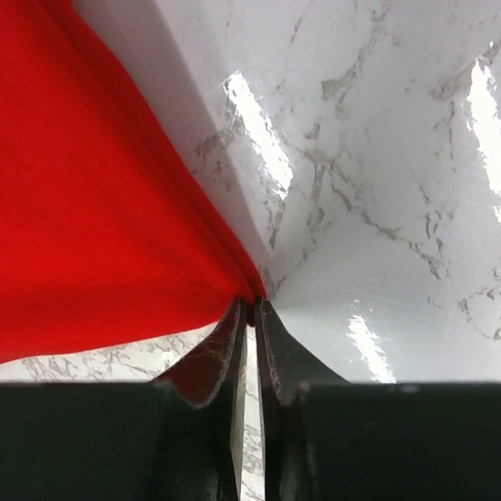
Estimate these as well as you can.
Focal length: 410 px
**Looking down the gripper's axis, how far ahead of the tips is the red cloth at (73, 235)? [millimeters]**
Approximately 23 millimetres

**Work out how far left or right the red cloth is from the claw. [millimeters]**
66 millimetres left

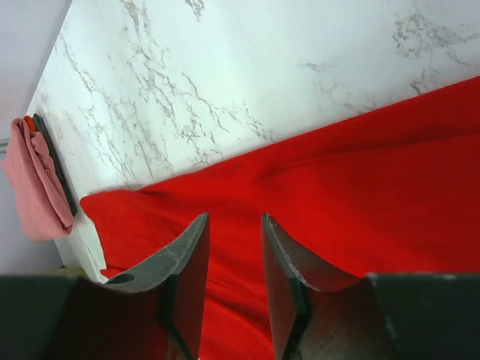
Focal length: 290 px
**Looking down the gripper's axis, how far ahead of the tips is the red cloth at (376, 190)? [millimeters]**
Approximately 20 millimetres

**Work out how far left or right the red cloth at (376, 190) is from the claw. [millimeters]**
79 millimetres right

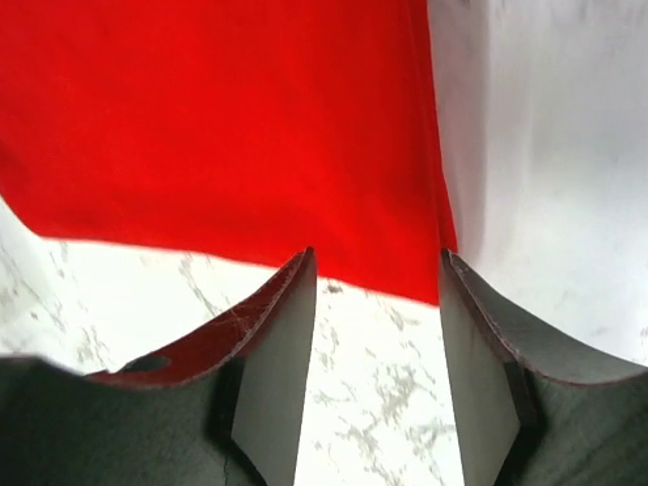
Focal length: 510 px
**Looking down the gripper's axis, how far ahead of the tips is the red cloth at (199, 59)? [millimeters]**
Approximately 80 millimetres

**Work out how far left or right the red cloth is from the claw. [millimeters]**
65 millimetres left

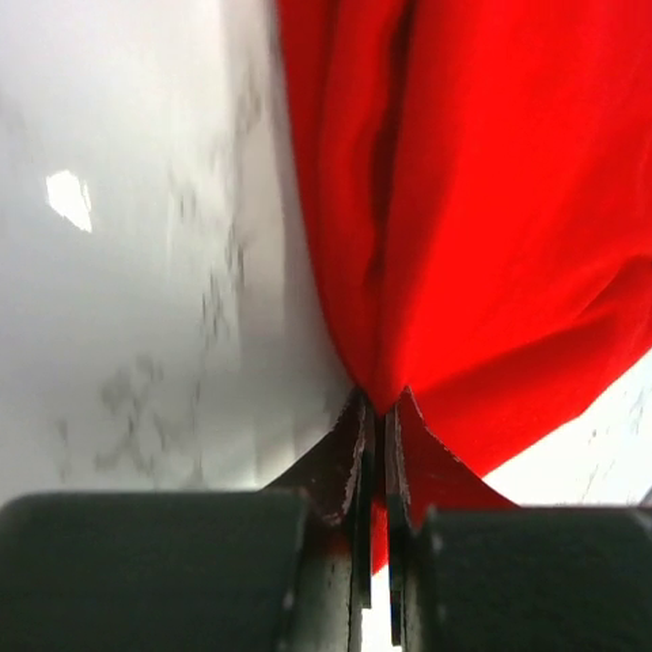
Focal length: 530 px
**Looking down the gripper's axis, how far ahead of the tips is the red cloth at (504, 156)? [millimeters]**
Approximately 54 millimetres

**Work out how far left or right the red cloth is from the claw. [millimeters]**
36 millimetres right

